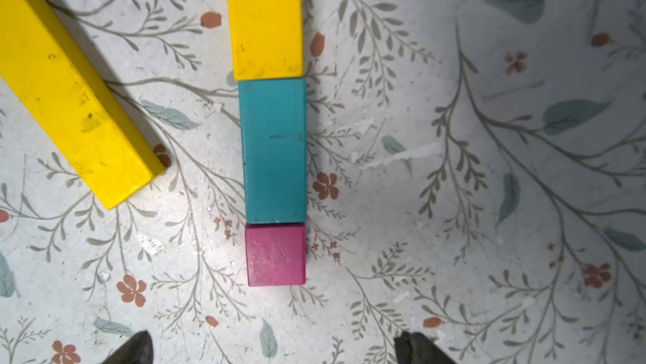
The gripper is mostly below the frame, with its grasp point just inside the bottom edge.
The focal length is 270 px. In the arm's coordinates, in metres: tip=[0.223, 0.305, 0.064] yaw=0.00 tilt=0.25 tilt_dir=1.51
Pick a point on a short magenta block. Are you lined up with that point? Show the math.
Short magenta block: pixel (276, 243)
Going straight down, the gripper lands at: (284, 284)
Gap right in the image ≈ -0.004 m
Gap up in the image ≈ 0.021 m
Image right, in the arm's axes = (cos(yaw), sin(yaw)) = (cos(0.00), sin(0.00)) = (1.000, 0.000)
Image up, in the arm's axes = (-sin(yaw), cos(yaw)) = (0.000, 1.000)
Move = gap right × image right + gap up × image up = -0.004 × (1.000, 0.000) + 0.021 × (0.000, 1.000) = (-0.004, 0.021) m
Goal = tip + move = (0.223, 0.305) + (-0.004, 0.021) = (0.219, 0.326) m
Distance to move = √((-0.004)² + 0.021²) = 0.021 m
Lined up (within 0.02 m)? 0.021 ≥ 0.02, so no
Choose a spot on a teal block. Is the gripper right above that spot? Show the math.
Teal block: pixel (273, 101)
Going straight down, the gripper lands at: (284, 284)
Gap right in the image ≈ -0.005 m
Gap up in the image ≈ 0.083 m
Image right, in the arm's axes = (cos(yaw), sin(yaw)) = (cos(0.00), sin(0.00)) = (1.000, 0.000)
Image up, in the arm's axes = (-sin(yaw), cos(yaw)) = (0.000, 1.000)
Move = gap right × image right + gap up × image up = -0.005 × (1.000, 0.000) + 0.083 × (0.000, 1.000) = (-0.005, 0.083) m
Goal = tip + move = (0.223, 0.305) + (-0.005, 0.083) = (0.218, 0.388) m
Distance to move = √((-0.005)² + 0.083²) = 0.083 m
Lined up (within 0.02 m)? 0.083 ≥ 0.02, so no
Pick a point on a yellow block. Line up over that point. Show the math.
Yellow block: pixel (11, 23)
Going straight down, the gripper lands at: (284, 284)
Gap right in the image ≈ -0.110 m
Gap up in the image ≈ 0.110 m
Image right, in the arm's axes = (cos(yaw), sin(yaw)) = (cos(0.00), sin(0.00)) = (1.000, 0.000)
Image up, in the arm's axes = (-sin(yaw), cos(yaw)) = (0.000, 1.000)
Move = gap right × image right + gap up × image up = -0.110 × (1.000, 0.000) + 0.110 × (0.000, 1.000) = (-0.110, 0.110) m
Goal = tip + move = (0.223, 0.305) + (-0.110, 0.110) = (0.113, 0.415) m
Distance to move = √((-0.110)² + 0.110²) = 0.156 m
Lined up already (within 0.02 m)? 0.156 ≥ 0.02, so no
